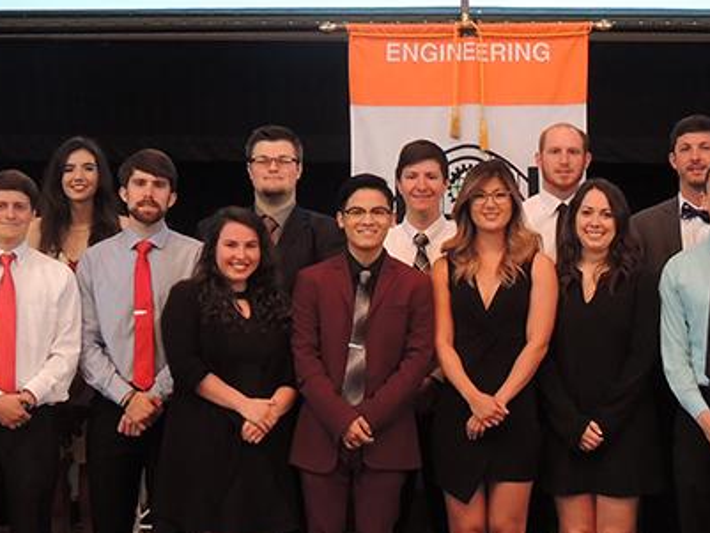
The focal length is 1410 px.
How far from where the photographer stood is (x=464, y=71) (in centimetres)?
570

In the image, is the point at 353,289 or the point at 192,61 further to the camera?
the point at 192,61

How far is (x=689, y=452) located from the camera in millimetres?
3889

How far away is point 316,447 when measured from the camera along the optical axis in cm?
391

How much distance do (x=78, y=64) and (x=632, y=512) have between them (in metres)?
3.52

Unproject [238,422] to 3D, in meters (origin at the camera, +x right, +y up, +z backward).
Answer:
(-0.32, -0.43, -3.94)

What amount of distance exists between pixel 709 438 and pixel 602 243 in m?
0.61

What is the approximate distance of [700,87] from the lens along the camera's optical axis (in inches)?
242

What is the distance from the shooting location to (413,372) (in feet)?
12.7

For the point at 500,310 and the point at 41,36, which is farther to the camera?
the point at 41,36

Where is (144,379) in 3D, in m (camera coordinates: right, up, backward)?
(-0.61, -0.33, -4.12)

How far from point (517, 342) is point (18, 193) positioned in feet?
5.12

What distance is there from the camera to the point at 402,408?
12.8ft

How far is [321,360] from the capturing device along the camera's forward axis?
155 inches

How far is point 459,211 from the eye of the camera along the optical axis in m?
4.06

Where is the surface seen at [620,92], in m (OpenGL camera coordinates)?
(1.17, 0.76, -6.18)

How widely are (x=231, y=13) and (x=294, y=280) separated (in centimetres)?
247

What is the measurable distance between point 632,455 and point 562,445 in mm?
196

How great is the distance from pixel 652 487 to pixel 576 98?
222 centimetres

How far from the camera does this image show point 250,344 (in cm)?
394
